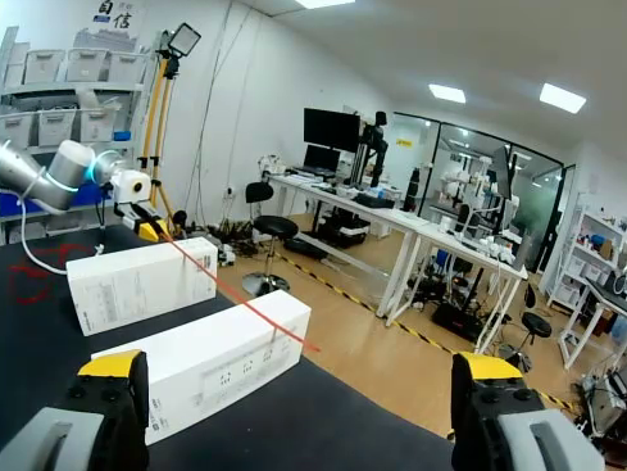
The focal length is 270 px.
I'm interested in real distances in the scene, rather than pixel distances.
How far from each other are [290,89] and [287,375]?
137.28 inches

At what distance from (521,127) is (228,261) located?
5359 millimetres

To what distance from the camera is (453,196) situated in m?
3.153

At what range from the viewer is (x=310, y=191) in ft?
7.147

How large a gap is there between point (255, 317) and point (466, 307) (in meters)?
2.238

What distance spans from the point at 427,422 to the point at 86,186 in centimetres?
250.7

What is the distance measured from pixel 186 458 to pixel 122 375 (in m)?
0.252

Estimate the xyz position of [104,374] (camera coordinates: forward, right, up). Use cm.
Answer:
(6.1, -6.9, -4.6)

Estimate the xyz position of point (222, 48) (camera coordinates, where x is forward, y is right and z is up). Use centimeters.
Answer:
(220.7, -91.8, 195.8)

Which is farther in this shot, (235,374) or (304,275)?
(304,275)

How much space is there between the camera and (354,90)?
4.166 meters

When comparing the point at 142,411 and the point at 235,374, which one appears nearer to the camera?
the point at 142,411

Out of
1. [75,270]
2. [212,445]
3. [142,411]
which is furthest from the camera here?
[75,270]

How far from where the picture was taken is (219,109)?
250.7cm

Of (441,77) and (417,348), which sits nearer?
(417,348)

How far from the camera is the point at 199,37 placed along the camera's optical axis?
58.03 inches

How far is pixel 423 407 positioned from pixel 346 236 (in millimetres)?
2309

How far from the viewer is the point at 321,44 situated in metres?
3.209

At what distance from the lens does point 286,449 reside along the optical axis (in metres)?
0.245

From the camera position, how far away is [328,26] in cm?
258.7

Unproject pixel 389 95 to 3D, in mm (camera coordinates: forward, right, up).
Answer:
(5028, 1625, 2948)

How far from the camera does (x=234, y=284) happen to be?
2013 mm

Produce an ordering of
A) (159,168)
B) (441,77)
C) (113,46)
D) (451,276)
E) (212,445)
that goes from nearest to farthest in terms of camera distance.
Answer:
(212,445) < (113,46) < (159,168) < (451,276) < (441,77)
